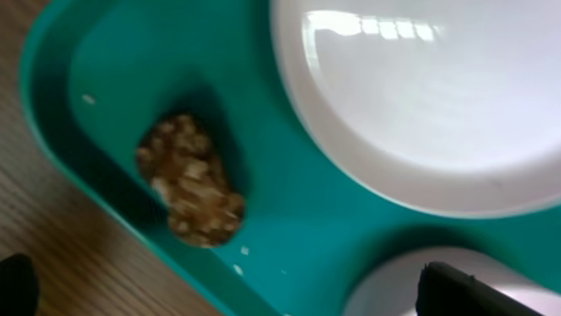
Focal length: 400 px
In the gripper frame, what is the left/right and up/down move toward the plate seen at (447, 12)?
Approximately 9.3 centimetres to the right and 4.5 centimetres up.
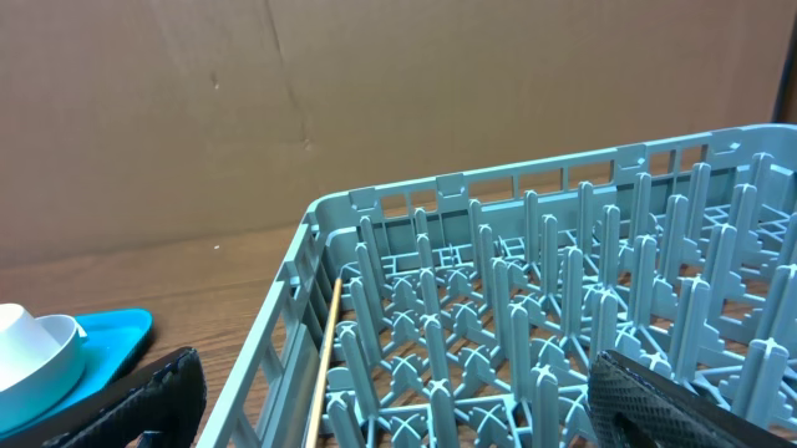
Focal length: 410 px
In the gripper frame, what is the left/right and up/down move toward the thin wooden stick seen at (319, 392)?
Approximately 5.7 centimetres to the left and 16.7 centimetres down.
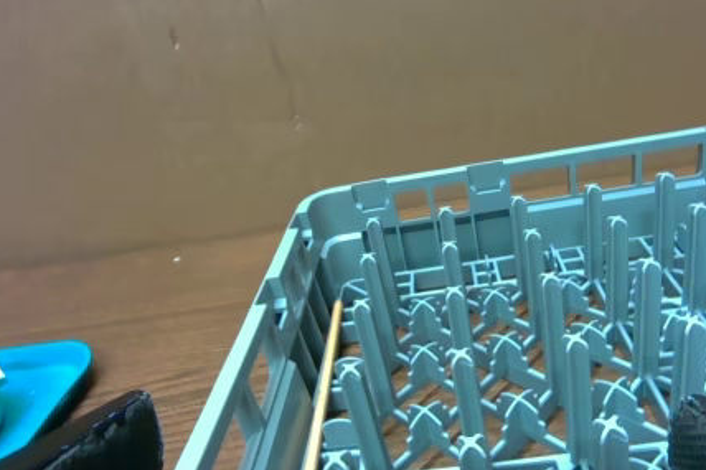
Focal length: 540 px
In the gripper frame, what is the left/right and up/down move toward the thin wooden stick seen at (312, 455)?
Approximately 5.6 centimetres to the left and 16.7 centimetres down.
